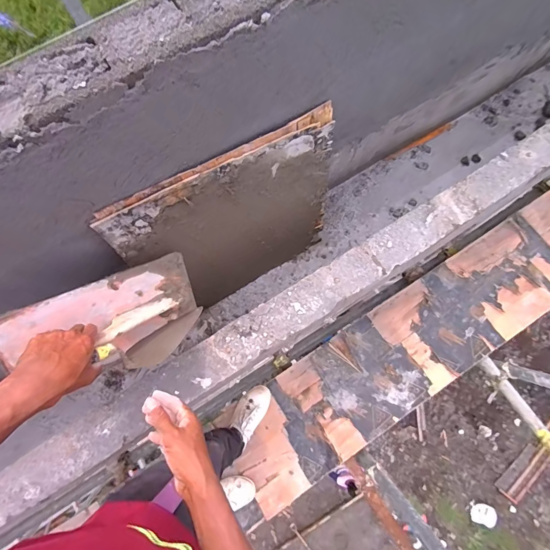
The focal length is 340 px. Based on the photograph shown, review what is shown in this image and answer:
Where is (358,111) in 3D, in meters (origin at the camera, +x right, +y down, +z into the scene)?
(0.190, -0.368, 0.761)

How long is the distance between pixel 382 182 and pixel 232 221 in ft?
1.943

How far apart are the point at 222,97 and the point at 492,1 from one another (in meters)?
0.613

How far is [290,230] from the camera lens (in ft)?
3.008

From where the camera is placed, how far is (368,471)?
1.275 metres

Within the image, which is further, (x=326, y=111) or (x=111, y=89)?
(x=326, y=111)

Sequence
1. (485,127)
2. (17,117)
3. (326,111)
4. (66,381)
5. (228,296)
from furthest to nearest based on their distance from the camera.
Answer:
(485,127) → (228,296) → (326,111) → (66,381) → (17,117)

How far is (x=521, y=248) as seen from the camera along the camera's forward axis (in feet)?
4.619

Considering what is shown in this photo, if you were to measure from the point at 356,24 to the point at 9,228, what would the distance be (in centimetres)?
61.0

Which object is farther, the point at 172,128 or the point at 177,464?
the point at 172,128

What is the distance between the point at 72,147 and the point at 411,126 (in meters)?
0.911

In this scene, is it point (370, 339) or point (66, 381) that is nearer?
point (66, 381)

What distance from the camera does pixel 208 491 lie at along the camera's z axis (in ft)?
1.356

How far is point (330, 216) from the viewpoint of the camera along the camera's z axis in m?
1.074

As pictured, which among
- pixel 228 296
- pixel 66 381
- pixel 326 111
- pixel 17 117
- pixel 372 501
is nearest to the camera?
pixel 17 117

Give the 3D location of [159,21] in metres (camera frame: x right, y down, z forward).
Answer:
(-0.146, -0.320, 0.425)

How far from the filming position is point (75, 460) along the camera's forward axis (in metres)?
0.662

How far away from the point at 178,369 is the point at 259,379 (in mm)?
769

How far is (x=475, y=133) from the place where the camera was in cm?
113.3

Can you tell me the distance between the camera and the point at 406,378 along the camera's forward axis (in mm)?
1307

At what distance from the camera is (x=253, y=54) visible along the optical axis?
0.468 meters

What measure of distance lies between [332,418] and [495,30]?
1.264 meters

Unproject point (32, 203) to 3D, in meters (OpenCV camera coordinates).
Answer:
(-0.341, -0.101, 0.475)
